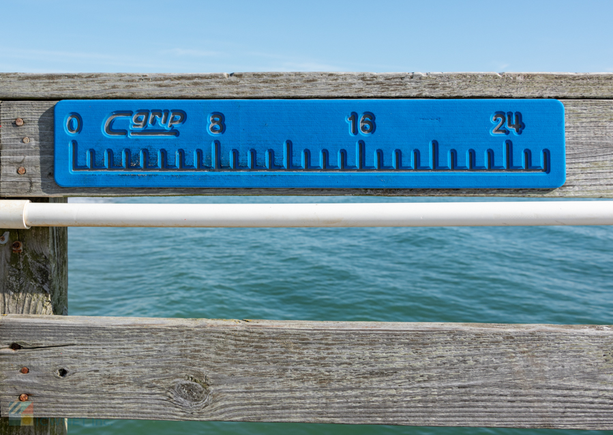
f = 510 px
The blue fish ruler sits 71.9cm from the camera.
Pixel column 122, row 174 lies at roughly 72.8cm from the camera.
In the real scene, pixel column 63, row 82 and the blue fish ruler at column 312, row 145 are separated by 36.9cm, point to point.
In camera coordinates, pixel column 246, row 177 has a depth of 72.2cm.
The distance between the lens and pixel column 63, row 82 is 73.3cm.
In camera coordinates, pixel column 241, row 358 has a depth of 72.2cm.
